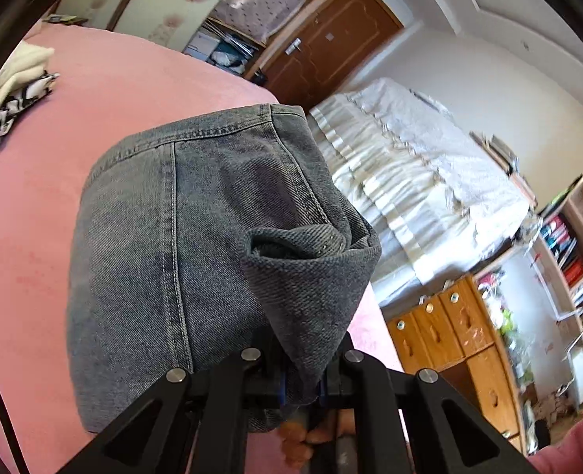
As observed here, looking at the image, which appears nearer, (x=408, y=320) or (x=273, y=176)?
(x=273, y=176)

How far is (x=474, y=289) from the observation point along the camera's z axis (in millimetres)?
853

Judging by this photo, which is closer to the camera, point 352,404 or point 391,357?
point 352,404

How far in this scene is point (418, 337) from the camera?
980 mm

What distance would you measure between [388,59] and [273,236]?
3.220 metres

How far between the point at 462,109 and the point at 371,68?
1447 mm

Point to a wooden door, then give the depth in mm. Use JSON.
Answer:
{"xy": [331, 39], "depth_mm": 2046}

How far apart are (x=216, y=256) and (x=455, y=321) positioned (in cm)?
114.4

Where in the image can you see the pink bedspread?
[43, 200]

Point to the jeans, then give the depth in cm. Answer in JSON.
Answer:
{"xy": [189, 264], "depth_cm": 11.8}

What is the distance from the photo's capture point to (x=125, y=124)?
0.375 m

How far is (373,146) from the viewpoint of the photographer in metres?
1.292

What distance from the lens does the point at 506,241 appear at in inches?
40.34

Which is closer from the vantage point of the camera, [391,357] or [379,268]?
[391,357]

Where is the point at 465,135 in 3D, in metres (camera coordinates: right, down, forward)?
(1.066, -0.646, 1.125)

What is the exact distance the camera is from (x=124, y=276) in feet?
0.359

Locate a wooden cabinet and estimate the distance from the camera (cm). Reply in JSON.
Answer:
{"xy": [449, 335], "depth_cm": 87.1}

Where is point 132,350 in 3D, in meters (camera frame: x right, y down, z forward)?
(-0.076, 0.053, 0.088)

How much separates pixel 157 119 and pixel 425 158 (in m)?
1.249

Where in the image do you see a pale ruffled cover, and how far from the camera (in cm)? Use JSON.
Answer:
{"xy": [410, 169], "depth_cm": 112.7}

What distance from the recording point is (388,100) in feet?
4.900

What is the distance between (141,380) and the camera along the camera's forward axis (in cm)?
8.5
